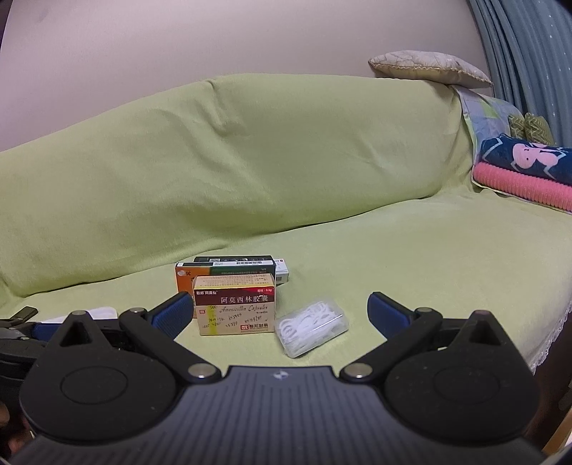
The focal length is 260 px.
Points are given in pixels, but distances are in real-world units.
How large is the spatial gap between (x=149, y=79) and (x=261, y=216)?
68.0 cm

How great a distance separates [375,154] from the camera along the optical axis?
0.726 m

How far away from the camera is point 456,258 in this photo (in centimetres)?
39.8

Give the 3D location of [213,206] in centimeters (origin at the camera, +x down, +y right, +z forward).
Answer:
(-5.7, -16.4, 64.5)

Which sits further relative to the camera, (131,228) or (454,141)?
(454,141)

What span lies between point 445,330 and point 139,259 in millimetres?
665

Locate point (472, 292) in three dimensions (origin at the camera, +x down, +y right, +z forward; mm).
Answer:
(92, 279, 303)

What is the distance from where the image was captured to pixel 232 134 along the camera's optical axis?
646 millimetres

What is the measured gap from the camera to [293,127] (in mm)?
663

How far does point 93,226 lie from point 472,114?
4.394ft

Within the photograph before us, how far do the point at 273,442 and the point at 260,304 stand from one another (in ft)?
0.983

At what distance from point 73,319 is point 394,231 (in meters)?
0.613

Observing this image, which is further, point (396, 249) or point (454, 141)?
point (454, 141)

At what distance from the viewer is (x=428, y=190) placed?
82.4cm

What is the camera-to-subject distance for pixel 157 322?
90 mm

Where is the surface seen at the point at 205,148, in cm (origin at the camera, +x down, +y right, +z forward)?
(-20.5, -18.6, 63.5)

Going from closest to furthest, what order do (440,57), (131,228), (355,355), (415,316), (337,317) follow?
1. (415,316)
2. (355,355)
3. (337,317)
4. (131,228)
5. (440,57)

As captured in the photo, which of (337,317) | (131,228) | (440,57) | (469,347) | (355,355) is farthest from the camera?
(440,57)

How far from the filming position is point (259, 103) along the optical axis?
0.633m

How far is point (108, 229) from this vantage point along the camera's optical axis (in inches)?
21.95

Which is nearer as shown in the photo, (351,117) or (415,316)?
(415,316)

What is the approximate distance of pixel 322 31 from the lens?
0.918m

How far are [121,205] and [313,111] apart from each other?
55.1 cm
